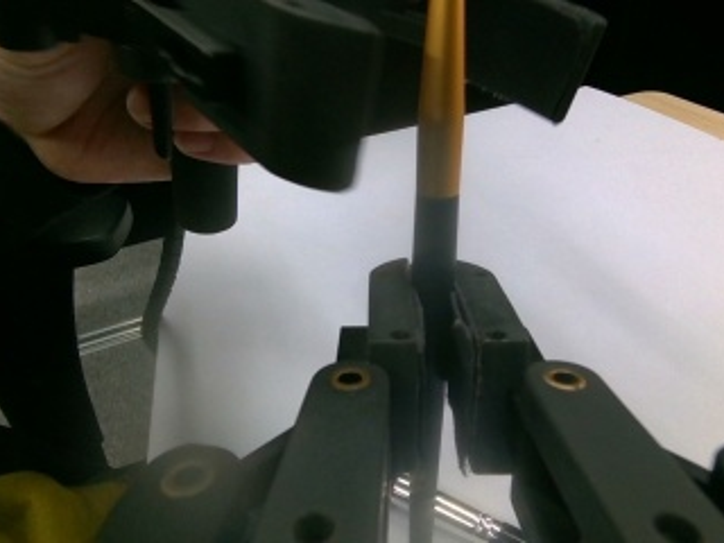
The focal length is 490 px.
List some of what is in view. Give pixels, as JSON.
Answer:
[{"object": "gold handle", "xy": [440, 102]}]

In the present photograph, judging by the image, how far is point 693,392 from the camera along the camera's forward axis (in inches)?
9.27

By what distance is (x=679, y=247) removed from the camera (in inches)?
12.71

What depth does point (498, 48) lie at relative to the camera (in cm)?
11.7

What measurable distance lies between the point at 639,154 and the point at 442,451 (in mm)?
350

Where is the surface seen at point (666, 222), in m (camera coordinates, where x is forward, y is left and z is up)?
(0.347, -0.223, 0.036)

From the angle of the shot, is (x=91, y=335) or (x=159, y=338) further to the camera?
(x=91, y=335)

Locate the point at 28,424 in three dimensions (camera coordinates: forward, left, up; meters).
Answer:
(0.427, 0.282, -0.129)

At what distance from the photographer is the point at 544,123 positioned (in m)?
0.51

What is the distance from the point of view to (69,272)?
15.64 inches

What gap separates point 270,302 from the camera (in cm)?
33.9

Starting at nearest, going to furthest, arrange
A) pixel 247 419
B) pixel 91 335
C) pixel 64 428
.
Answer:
1. pixel 247 419
2. pixel 64 428
3. pixel 91 335

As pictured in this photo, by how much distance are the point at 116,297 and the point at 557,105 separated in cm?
157.0

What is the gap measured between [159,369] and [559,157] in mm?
377

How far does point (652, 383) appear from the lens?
9.56 inches

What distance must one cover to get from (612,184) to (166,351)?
362 mm

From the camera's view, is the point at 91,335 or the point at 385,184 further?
the point at 91,335

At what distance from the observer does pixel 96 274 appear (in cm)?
160.2
